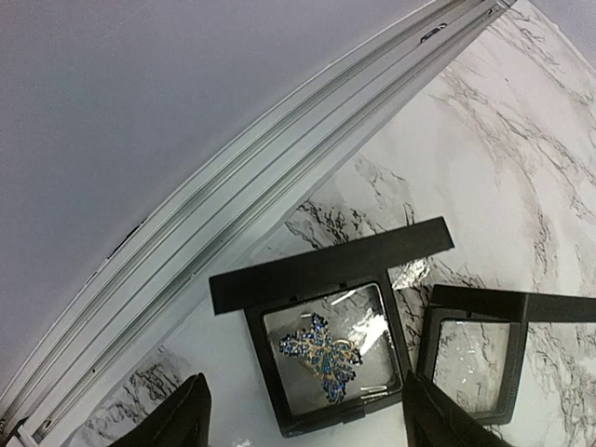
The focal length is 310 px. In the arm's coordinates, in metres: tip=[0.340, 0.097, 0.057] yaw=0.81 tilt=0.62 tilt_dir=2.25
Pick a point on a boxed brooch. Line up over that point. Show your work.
Boxed brooch: pixel (321, 359)
Where the gripper would land: (298, 362)
Error right in the picture ≈ 0.011 m
Error up in the picture ≈ 0.001 m
Picture right, in the arm's axes = (cos(yaw), sin(yaw)) = (cos(0.81), sin(0.81)) = (0.689, 0.724)
Picture up, in the arm's axes = (-sin(yaw), cos(yaw)) = (-0.724, 0.689)
Move = error right × picture right + error up × picture up = 0.011 × (0.689, 0.724) + 0.001 × (-0.724, 0.689) = (0.007, 0.009) m
New position = tip + move = (0.340, 0.097) + (0.007, 0.009) = (0.347, 0.106) m
Length of the move = √(0.007² + 0.009²) = 0.011 m
Lined up before the move (within 0.02 m)? 0.011 < 0.02, so yes
